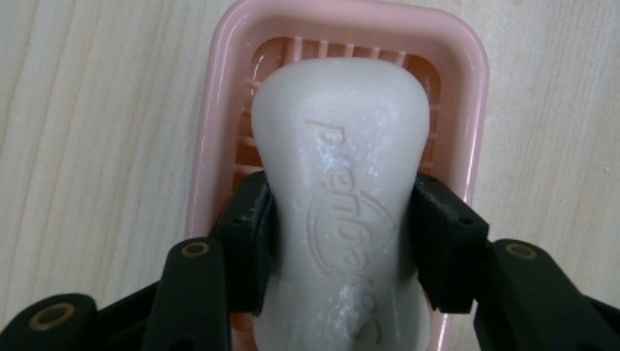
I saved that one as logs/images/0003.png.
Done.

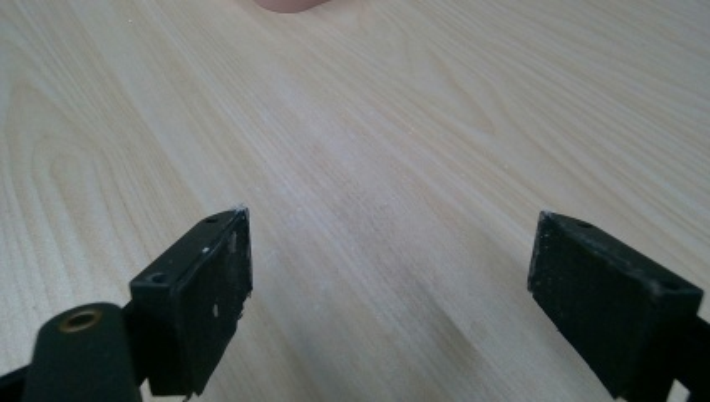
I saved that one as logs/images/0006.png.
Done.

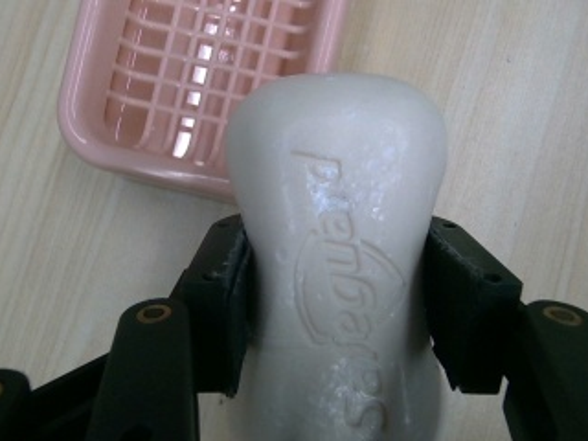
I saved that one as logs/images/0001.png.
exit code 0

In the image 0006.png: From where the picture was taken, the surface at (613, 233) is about 14.9 centimetres away.
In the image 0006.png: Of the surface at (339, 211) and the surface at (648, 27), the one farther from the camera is the surface at (648, 27).
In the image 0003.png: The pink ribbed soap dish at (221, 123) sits 9.7 centimetres from the camera.
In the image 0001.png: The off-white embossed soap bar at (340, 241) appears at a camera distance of 7.5 centimetres.
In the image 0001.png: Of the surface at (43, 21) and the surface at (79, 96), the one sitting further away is the surface at (43, 21).
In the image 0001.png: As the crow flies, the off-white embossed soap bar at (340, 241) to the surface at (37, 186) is 14.4 centimetres.
